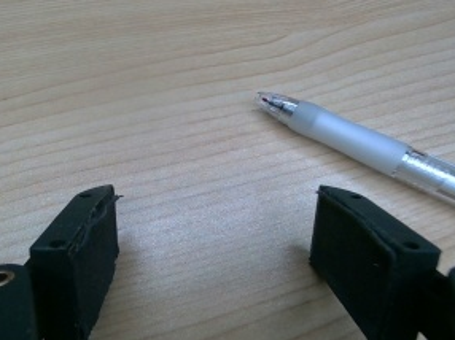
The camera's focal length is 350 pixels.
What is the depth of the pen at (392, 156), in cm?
12.0
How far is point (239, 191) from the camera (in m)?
0.120
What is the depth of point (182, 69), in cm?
15.0
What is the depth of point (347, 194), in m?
0.087
